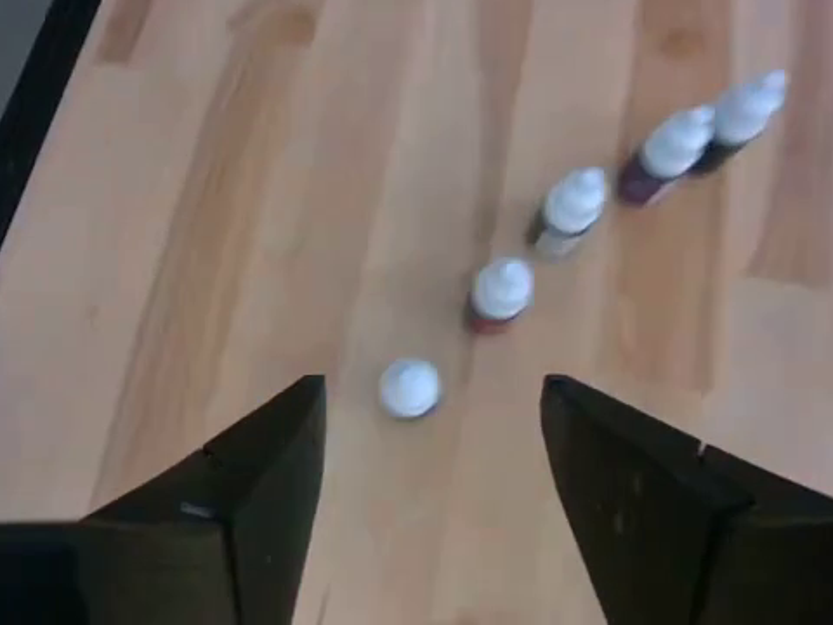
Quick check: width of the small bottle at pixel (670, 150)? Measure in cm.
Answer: roughly 1.7 centimeters
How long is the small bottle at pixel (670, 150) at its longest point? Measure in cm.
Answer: It's 4.6 centimeters long.
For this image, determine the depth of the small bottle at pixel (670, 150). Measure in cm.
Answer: Looks like 18.7 centimeters.
